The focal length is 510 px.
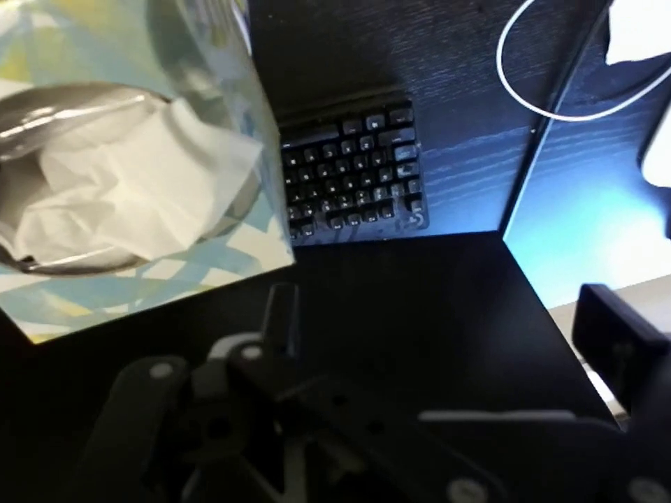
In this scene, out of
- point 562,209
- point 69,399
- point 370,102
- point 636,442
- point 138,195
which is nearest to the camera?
point 636,442

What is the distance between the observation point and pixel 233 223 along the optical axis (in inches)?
7.38

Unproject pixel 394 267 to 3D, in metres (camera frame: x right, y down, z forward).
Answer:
(0.055, 0.015, 0.476)

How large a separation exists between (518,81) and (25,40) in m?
0.497

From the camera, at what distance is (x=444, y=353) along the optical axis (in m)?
0.390

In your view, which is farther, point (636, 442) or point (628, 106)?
point (628, 106)

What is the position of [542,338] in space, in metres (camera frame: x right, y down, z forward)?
(0.163, 0.069, 0.401)

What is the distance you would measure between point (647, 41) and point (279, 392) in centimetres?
59.7

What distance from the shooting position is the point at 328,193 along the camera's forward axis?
1.752 feet

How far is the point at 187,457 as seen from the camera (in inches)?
4.31

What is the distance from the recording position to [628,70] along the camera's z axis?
1.805ft

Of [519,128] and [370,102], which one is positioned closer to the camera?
[370,102]

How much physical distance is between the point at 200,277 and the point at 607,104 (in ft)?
1.783

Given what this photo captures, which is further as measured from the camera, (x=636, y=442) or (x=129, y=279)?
(x=129, y=279)

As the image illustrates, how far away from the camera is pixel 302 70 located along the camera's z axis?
496 mm

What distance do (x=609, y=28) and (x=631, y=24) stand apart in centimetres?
2.0

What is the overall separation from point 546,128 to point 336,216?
0.256 meters

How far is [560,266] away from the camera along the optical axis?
2.311 ft

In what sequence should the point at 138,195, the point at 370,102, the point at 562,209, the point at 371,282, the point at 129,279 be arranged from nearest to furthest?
the point at 138,195 < the point at 129,279 < the point at 371,282 < the point at 370,102 < the point at 562,209

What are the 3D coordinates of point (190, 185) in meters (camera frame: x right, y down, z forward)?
(-0.046, -0.021, 0.165)

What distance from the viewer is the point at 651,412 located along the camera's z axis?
0.290ft

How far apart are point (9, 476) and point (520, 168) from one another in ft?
1.831

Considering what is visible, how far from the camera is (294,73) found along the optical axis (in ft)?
1.627
